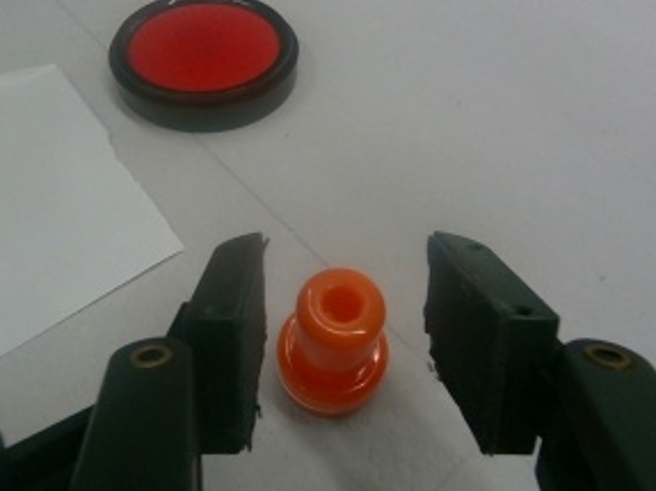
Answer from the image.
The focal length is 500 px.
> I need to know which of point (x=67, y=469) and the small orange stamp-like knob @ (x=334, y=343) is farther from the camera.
the small orange stamp-like knob @ (x=334, y=343)
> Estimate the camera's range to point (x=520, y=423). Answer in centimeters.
~7.5 centimeters
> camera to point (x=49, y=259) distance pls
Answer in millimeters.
~140 millimeters
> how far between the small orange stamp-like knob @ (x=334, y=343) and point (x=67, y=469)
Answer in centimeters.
~4.9 centimeters
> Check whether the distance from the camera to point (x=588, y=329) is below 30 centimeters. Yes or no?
yes
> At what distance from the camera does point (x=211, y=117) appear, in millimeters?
~166 millimeters
